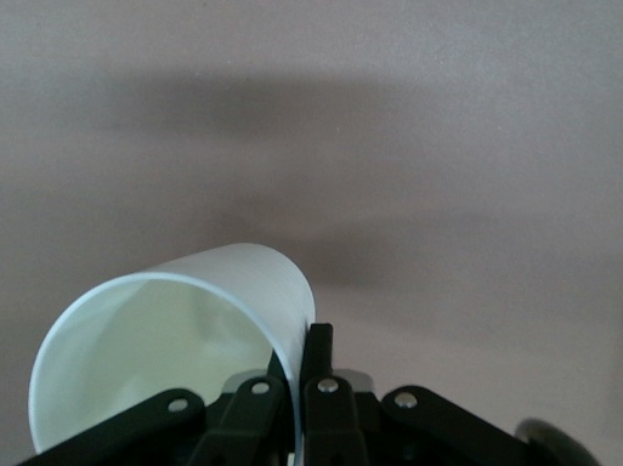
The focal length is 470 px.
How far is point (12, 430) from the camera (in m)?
0.290
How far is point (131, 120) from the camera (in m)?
0.248
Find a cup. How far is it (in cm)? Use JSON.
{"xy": [193, 320], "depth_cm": 19.7}
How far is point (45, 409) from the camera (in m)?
0.127
